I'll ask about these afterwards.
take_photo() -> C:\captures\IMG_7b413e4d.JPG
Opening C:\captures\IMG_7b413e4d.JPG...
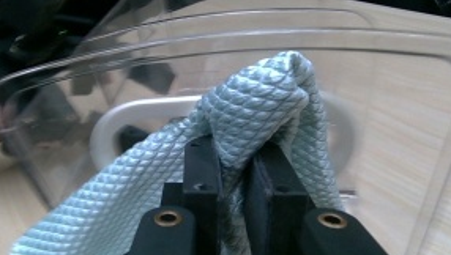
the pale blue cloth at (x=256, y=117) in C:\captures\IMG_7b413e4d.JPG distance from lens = 8.8 centimeters
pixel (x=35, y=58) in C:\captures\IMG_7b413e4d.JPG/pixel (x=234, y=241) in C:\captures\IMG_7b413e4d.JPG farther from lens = pixel (x=35, y=58) in C:\captures\IMG_7b413e4d.JPG
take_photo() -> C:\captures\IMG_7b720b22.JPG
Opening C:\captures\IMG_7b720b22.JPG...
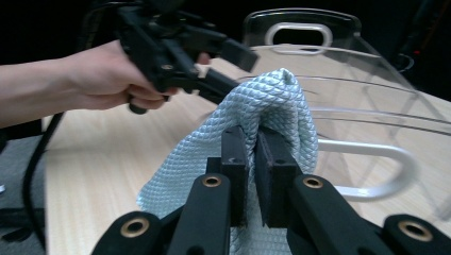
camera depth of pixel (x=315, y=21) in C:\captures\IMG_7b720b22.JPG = 28.9 centimeters
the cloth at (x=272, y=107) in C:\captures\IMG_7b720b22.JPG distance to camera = 8.9 centimeters
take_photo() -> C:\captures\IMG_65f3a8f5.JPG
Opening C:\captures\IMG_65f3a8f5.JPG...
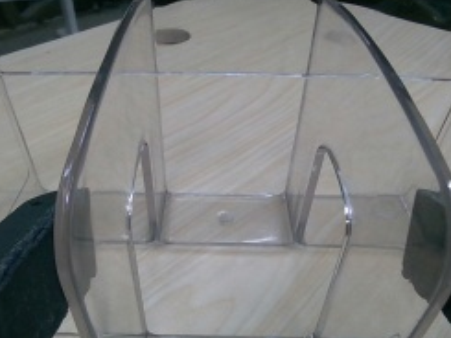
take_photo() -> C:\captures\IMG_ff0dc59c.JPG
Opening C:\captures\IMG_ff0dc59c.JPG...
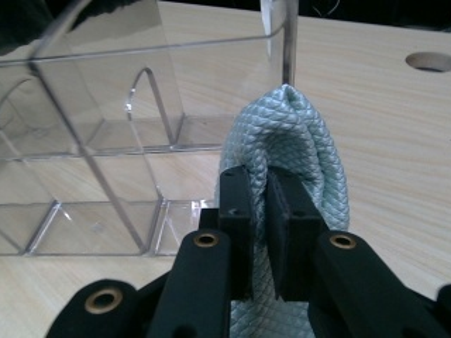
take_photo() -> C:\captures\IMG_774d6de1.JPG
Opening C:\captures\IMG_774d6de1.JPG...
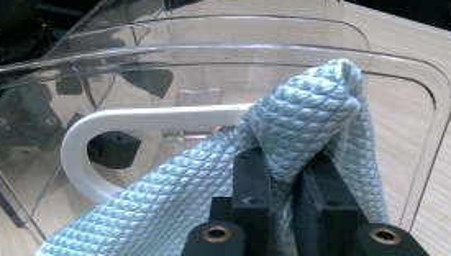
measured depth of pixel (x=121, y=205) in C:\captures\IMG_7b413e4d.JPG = 10.3 centimeters
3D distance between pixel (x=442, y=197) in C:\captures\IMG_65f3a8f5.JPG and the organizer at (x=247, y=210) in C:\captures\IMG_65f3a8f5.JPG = 17.7 centimeters
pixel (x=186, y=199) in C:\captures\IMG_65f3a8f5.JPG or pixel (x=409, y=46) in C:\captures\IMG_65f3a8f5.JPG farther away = pixel (x=186, y=199) in C:\captures\IMG_65f3a8f5.JPG
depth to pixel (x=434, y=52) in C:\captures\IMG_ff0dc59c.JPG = 33.0 centimeters
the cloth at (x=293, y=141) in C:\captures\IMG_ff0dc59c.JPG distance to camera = 9.6 centimeters
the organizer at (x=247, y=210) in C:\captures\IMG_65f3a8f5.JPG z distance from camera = 25.1 centimeters
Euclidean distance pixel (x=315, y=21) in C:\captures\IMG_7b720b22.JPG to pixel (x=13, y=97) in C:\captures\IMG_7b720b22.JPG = 34.2 centimeters
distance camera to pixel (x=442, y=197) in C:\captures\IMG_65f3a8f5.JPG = 7.7 centimeters
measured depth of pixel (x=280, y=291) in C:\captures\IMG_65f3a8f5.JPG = 20.7 centimeters
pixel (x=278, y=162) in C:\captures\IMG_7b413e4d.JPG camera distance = 8.5 centimeters
